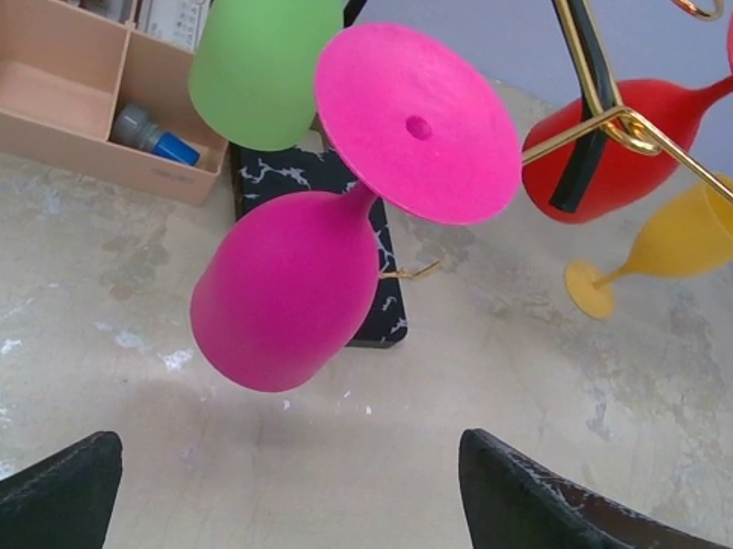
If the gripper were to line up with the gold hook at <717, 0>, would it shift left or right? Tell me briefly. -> Right.
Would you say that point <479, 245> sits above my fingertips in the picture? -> Yes.
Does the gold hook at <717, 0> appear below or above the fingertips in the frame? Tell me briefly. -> In the frame, the gold hook at <717, 0> is above the fingertips.
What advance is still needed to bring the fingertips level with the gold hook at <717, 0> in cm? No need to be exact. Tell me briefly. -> Roughly 29 centimetres.
